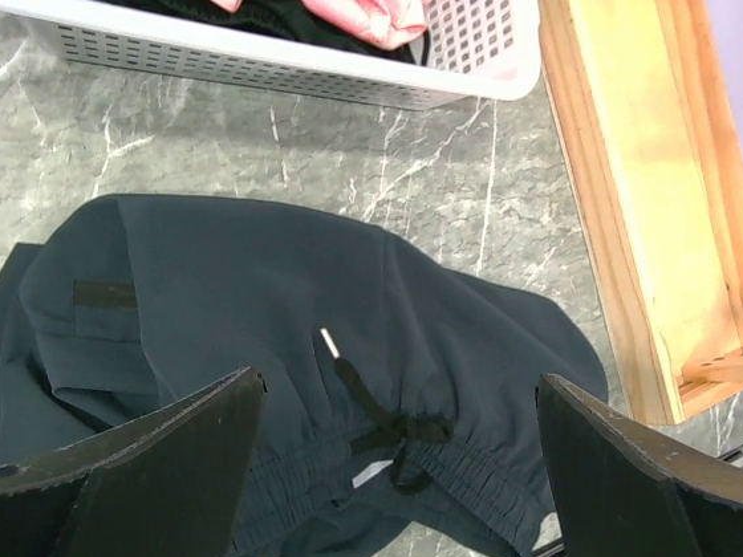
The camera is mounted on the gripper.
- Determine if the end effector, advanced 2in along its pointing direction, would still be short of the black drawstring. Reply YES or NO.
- YES
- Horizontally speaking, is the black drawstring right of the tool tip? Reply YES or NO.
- NO
